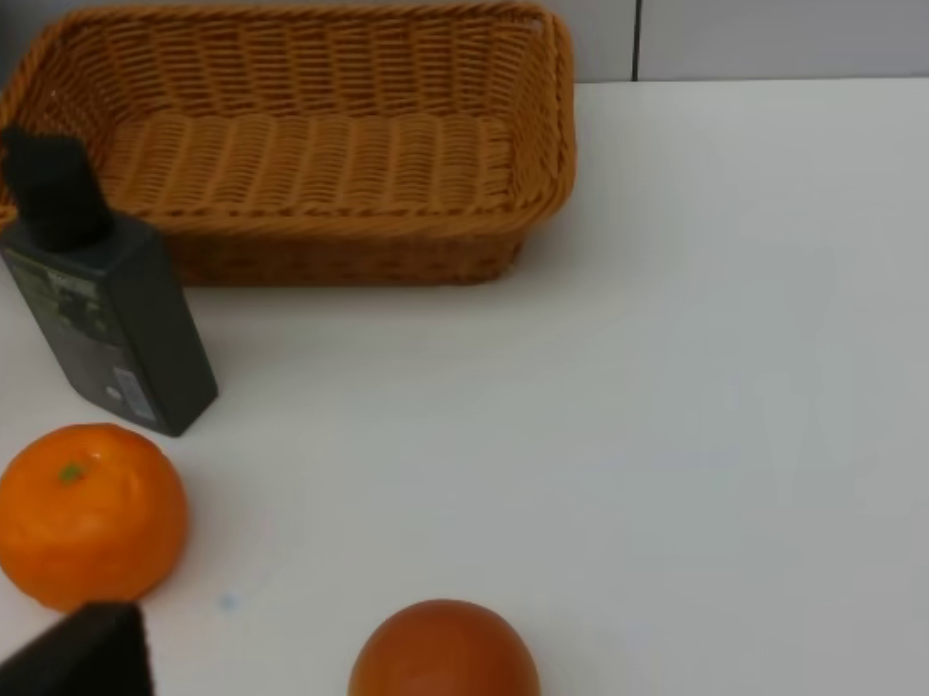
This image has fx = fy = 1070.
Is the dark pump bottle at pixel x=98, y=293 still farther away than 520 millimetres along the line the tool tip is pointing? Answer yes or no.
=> No.
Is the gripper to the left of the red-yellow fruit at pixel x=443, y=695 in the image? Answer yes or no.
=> No.
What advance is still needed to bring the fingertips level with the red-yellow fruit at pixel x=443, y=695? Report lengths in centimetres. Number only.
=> 18.2
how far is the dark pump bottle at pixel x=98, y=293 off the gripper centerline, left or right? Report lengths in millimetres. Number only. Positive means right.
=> -165
